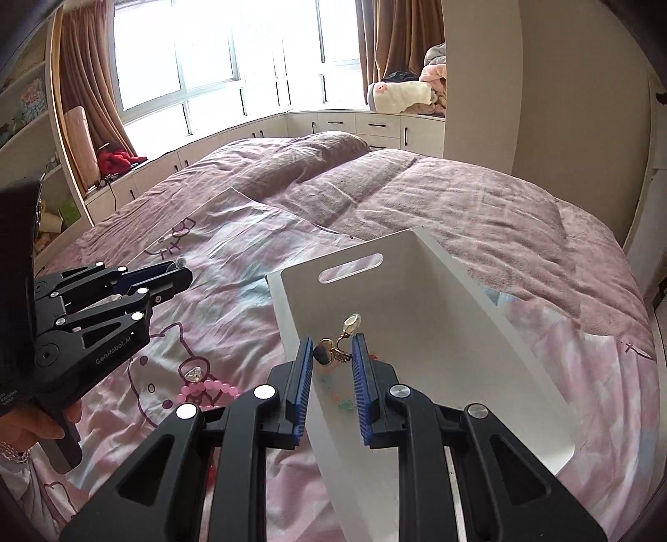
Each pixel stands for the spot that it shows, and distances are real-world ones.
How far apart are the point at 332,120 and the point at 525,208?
1.712m

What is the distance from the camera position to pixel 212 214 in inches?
19.45

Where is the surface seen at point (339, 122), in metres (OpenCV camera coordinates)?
(0.048, -1.194, 1.714)

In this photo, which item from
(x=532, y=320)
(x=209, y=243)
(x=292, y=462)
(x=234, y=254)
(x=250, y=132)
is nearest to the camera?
(x=292, y=462)

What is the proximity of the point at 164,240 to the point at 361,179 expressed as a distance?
479 mm

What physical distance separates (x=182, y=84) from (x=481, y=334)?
261.8cm

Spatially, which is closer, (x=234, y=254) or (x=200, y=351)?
(x=200, y=351)

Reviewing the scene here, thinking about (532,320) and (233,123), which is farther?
(233,123)

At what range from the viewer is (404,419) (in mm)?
70

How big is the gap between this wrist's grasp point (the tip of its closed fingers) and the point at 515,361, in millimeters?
154

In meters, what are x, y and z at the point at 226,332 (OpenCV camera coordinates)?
(-0.142, 0.073, 0.316)

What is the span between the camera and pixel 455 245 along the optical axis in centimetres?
40.9

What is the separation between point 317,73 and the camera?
2.020 meters

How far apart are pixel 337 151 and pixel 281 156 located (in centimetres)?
19.3

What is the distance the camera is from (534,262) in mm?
349

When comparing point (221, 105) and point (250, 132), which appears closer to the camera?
point (250, 132)

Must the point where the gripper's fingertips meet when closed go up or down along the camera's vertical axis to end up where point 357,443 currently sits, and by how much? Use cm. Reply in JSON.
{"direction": "down", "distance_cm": 12.9}

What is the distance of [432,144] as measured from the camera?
4.626 ft

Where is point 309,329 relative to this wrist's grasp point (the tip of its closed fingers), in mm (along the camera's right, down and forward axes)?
(-31, 28, 189)

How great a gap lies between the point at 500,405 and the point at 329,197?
494 millimetres

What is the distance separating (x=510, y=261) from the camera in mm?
359

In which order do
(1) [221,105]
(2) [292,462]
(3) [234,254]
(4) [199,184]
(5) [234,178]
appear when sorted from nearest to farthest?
(2) [292,462] < (3) [234,254] < (5) [234,178] < (4) [199,184] < (1) [221,105]

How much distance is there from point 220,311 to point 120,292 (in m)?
0.201

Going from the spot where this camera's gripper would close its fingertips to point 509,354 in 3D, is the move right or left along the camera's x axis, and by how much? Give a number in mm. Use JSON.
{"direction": "right", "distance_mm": 145}

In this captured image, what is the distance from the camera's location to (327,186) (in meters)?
0.574

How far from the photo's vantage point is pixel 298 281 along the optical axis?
0.913 ft

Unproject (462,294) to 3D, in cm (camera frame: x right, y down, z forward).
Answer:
(12.3, 1.6, 22.1)
